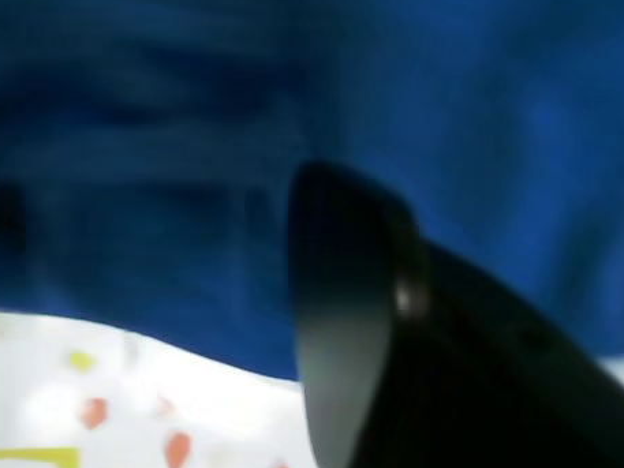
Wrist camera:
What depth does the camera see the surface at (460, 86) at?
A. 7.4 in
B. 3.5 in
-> A
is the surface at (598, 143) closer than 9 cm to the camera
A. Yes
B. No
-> B
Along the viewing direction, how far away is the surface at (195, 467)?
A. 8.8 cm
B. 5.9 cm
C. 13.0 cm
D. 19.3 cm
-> D
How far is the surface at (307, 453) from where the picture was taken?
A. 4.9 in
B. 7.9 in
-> B
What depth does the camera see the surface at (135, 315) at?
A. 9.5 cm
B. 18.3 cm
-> B
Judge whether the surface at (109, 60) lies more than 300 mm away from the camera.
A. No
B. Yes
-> A
